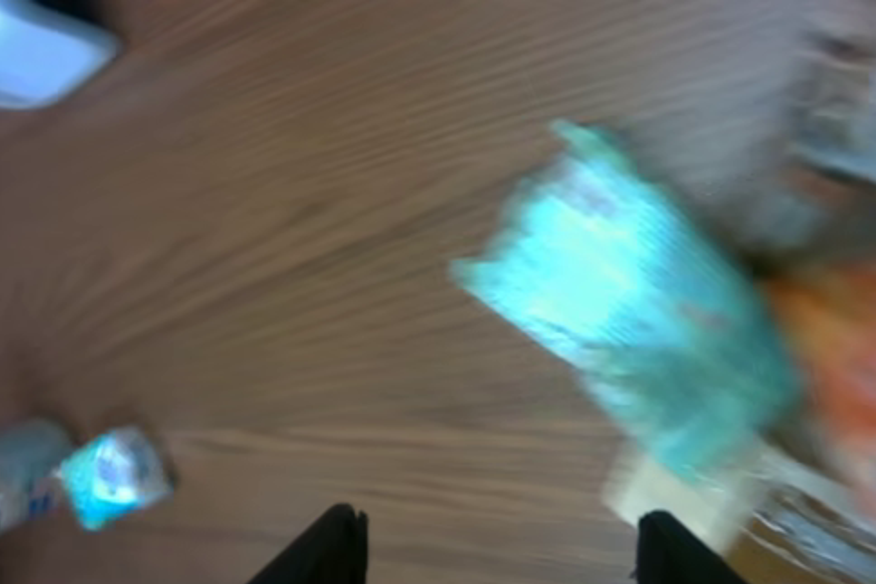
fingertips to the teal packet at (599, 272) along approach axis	0.133 m
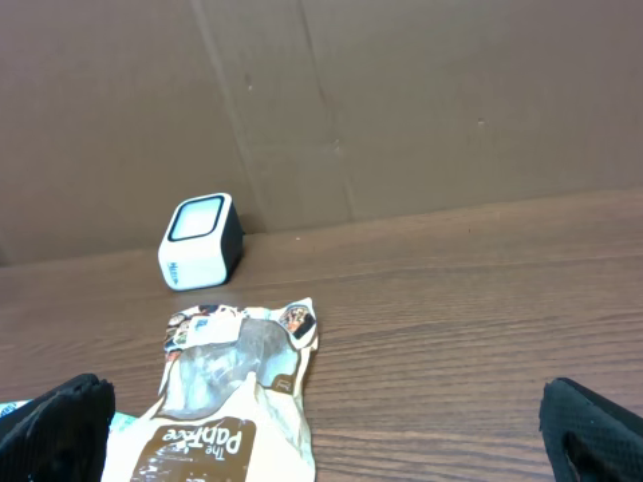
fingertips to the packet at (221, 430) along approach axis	0.137 m
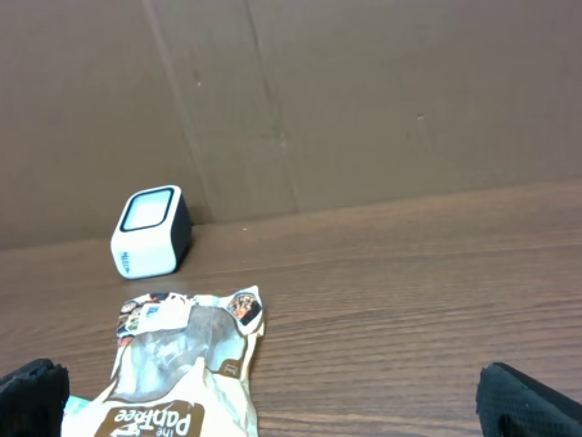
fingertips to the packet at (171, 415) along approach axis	0.135 m
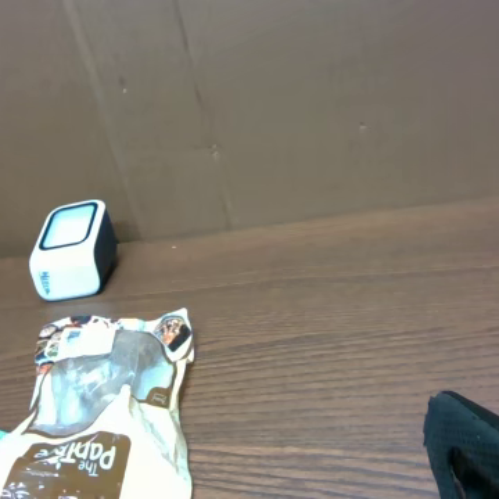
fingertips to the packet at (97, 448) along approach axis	0.135 m
